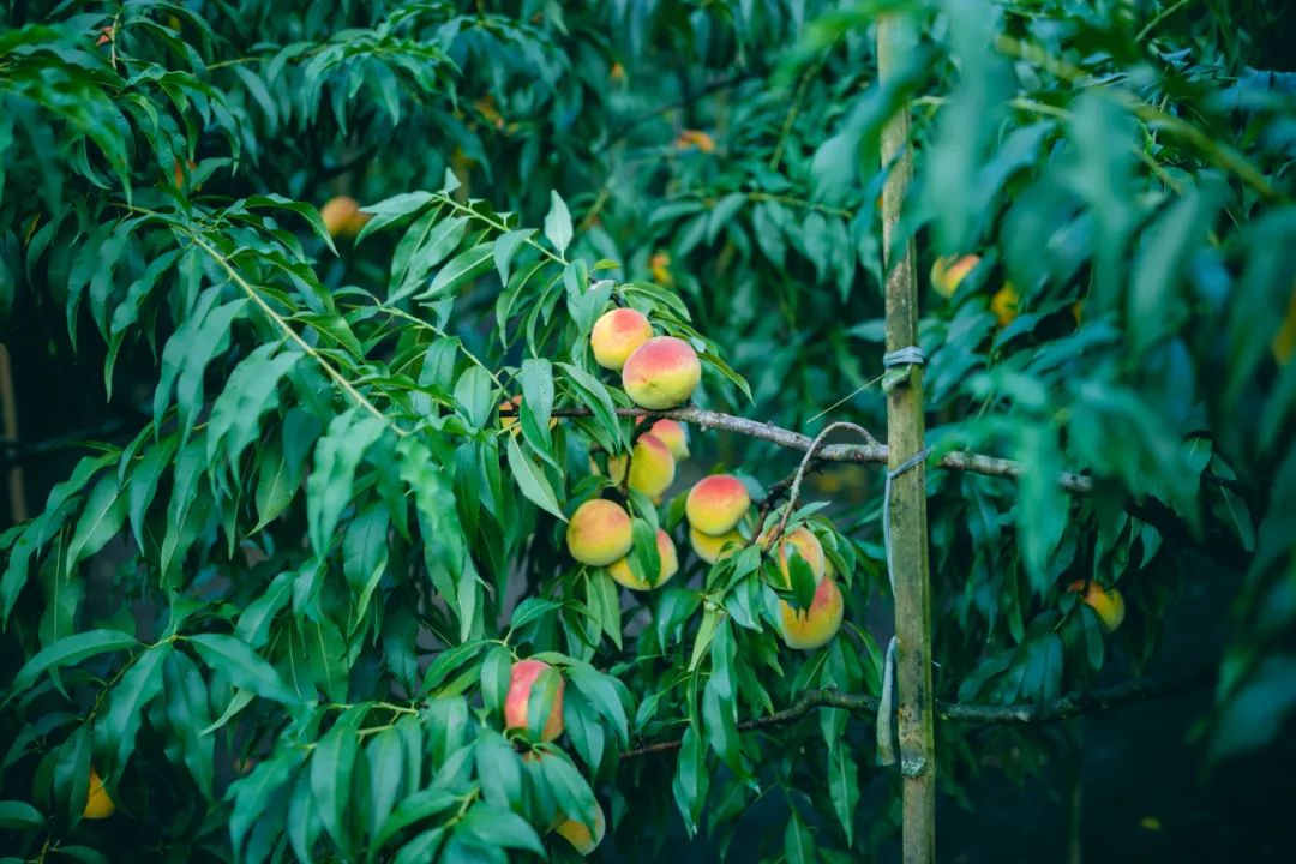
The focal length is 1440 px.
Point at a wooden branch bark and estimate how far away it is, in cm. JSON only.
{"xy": [969, 711], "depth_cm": 135.7}
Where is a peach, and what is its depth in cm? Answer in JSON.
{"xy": [523, 697], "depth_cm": 130.6}
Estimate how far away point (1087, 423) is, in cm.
91.0
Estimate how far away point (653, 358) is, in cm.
143.0
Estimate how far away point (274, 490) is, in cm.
132.5
